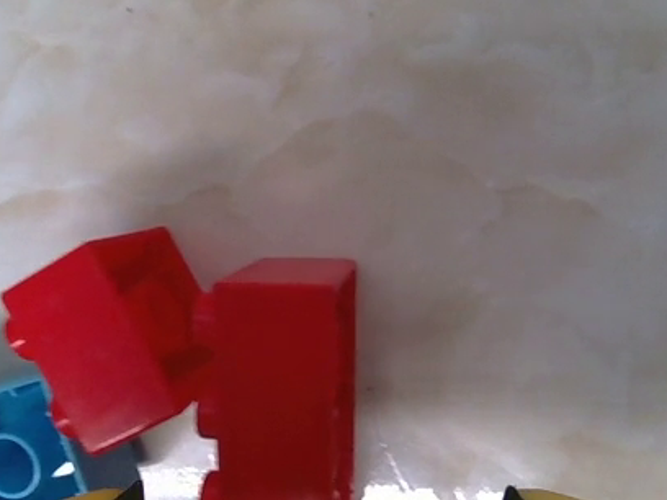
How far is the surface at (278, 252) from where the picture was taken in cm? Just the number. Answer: 12.9
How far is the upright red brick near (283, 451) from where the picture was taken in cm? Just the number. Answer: 9.9
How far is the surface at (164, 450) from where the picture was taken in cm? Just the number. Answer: 13.7
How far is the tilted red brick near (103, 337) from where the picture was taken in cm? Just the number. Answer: 10.2
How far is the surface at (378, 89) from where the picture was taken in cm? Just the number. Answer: 12.3
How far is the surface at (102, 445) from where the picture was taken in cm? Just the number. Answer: 10.4
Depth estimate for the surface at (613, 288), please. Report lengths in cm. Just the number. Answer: 12.1
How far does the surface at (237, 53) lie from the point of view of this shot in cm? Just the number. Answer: 12.5
